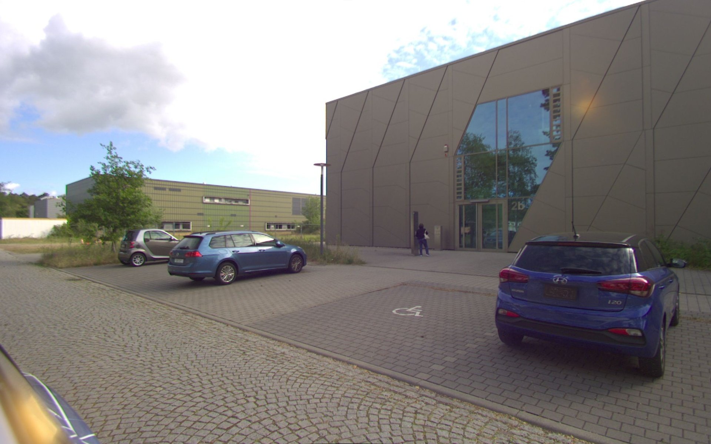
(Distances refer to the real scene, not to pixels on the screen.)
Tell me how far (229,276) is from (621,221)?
49.2 ft

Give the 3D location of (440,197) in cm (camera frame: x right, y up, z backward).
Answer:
(493, 124, -2008)

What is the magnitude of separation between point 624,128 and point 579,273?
14339 millimetres

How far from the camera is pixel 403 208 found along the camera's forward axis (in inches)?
854

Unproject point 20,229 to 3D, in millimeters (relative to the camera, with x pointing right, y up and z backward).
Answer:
(-38957, -985, -43749)

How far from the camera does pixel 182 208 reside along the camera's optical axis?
236 ft

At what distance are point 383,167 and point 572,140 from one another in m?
10.1

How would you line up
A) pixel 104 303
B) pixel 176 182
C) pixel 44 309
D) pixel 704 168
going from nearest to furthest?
pixel 44 309, pixel 104 303, pixel 704 168, pixel 176 182

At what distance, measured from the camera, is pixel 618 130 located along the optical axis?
14.9 metres

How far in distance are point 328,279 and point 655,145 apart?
44.4ft

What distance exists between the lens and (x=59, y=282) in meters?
11.6

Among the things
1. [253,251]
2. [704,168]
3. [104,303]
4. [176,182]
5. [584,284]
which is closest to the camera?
[584,284]

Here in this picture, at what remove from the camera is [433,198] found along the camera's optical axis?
2036cm

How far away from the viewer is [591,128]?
15.5 metres

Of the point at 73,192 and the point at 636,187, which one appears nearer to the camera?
the point at 636,187

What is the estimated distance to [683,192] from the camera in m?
13.6

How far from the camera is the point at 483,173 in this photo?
135 feet

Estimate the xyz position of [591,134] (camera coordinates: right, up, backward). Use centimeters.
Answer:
(1014, 350, -1551)

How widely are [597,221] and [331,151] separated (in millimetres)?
16329

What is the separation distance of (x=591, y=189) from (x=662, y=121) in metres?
3.28

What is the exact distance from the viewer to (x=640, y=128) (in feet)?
47.4

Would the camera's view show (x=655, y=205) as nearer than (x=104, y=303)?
No

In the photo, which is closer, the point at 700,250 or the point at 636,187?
the point at 700,250
